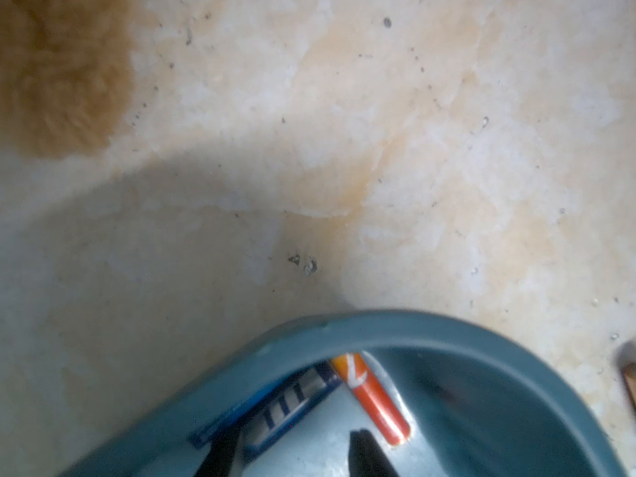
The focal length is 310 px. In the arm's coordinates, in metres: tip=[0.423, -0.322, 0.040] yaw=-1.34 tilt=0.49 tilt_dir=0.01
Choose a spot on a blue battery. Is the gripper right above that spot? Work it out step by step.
Blue battery: at (295, 405)
Where the gripper would land: (301, 425)
Gap right in the picture ≈ -0.002 m
Gap up in the picture ≈ 0.008 m
Picture right, in the arm's axes = (cos(yaw), sin(yaw)) = (cos(-1.34), sin(-1.34)) = (0.229, -0.973)
Picture up, in the arm's axes = (-sin(yaw), cos(yaw)) = (0.973, 0.229)
Move = gap right × picture right + gap up × picture up = -0.002 × (0.229, -0.973) + 0.008 × (0.973, 0.229) = (0.007, 0.004) m
Target = tip + move = (0.423, -0.322) + (0.007, 0.004) = (0.430, -0.318) m
Distance to move = √(0.007² + 0.004²) = 0.008 m
Lined up (within 0.02 m)? 0.008 < 0.02, so yes
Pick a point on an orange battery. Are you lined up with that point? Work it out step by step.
Orange battery: at (372, 401)
Where the gripper would land: (301, 425)
Gap right in the picture ≈ 0.026 m
Gap up in the picture ≈ 0.007 m
Picture right, in the arm's axes = (cos(yaw), sin(yaw)) = (cos(-1.34), sin(-1.34)) = (0.229, -0.973)
Picture up, in the arm's axes = (-sin(yaw), cos(yaw)) = (0.973, 0.229)
Move = gap right × picture right + gap up × picture up = 0.026 × (0.229, -0.973) + 0.007 × (0.973, 0.229) = (0.013, -0.024) m
Target = tip + move = (0.423, -0.322) + (0.013, -0.024) = (0.436, -0.346) m
Distance to move = √(0.013² + (-0.024)²) = 0.027 m
Lined up (within 0.02 m)? 0.027 ≥ 0.02, so no
